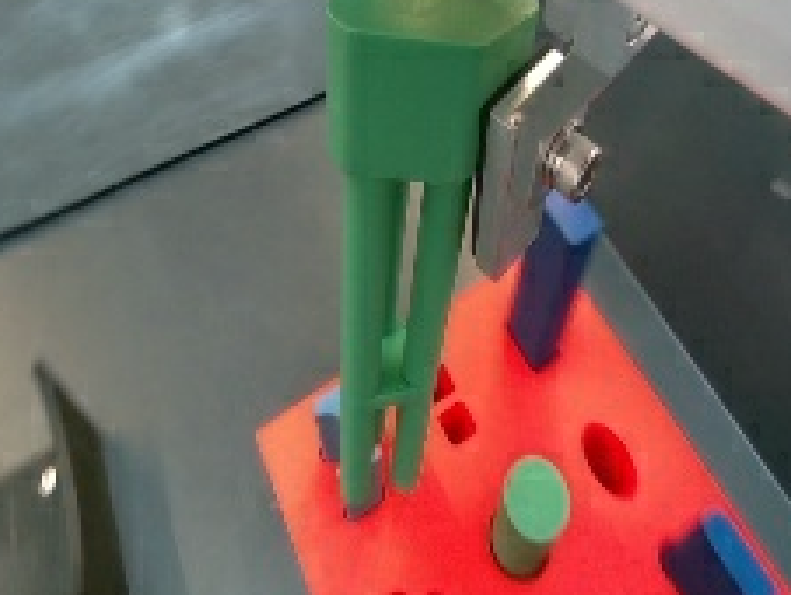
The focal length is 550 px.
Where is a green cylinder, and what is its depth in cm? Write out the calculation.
Pixel: (533, 512)
Endpoints: (497, 508), (564, 527)
Span in the image = sqrt((564 - 497)**2 + (527 - 508)**2) = 70 px
True span ~ 3.3 cm
Distance = focal length * true span / span in the image = 550 * 3.3 / 70 = 25.9 cm
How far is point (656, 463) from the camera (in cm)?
33.2
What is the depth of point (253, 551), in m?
0.35
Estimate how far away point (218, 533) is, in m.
0.36
